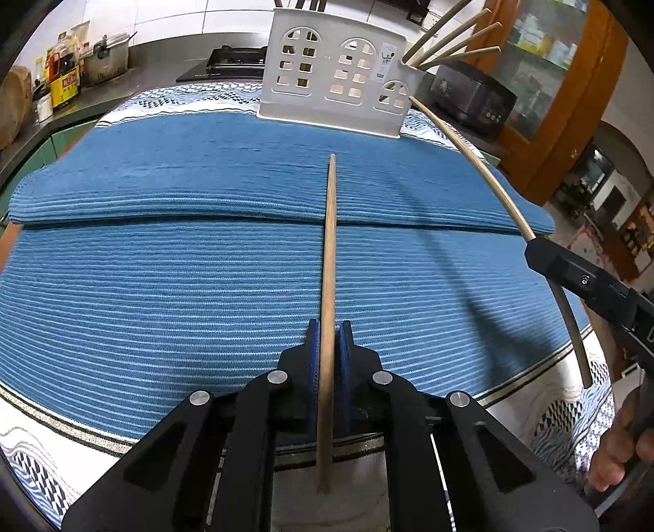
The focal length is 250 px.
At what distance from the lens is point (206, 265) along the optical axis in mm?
137

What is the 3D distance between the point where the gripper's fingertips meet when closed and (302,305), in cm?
2.0

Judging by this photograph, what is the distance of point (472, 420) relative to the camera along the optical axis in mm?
54

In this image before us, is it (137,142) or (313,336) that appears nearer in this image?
(313,336)

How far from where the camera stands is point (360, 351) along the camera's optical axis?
0.09 meters

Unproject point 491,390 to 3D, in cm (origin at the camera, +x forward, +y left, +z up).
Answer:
(12.6, -10.7, -8.3)

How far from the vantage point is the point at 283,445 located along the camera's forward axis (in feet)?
0.30

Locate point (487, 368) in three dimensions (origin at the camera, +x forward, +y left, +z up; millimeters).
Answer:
(136, -107, -70)

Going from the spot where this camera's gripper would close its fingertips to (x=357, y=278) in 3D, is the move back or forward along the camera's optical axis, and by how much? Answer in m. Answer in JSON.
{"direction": "forward", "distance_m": 0.027}

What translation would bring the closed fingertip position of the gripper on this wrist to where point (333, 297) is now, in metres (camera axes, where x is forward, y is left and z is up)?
(0.007, -0.003, 0.017)

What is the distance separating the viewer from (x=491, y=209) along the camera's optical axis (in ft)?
0.81

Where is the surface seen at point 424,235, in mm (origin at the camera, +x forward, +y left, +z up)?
(201, -80, 24)

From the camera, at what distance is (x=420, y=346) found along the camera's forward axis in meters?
0.14

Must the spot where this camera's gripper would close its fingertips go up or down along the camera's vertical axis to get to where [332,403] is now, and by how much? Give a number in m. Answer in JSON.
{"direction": "down", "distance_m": 0.026}

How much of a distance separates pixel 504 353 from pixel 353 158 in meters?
0.22

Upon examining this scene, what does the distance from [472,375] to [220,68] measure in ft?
2.79

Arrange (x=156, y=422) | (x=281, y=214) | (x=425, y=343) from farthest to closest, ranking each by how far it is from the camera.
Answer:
(x=281, y=214) > (x=425, y=343) > (x=156, y=422)

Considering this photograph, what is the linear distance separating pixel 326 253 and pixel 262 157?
0.379 feet

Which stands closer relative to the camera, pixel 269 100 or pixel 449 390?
pixel 449 390

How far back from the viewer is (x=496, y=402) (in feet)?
0.40

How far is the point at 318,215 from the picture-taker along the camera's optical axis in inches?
6.86

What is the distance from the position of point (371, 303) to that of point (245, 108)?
29.4 centimetres

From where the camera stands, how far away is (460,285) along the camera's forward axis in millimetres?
176

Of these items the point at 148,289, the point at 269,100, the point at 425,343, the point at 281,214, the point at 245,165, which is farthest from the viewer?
the point at 269,100

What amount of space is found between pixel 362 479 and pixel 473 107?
0.97 meters

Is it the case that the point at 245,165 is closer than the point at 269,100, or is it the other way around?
the point at 245,165

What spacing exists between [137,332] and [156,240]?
0.209 ft
